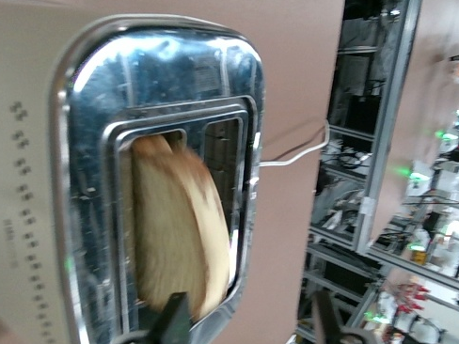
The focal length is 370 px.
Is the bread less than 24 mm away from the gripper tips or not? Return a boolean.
false

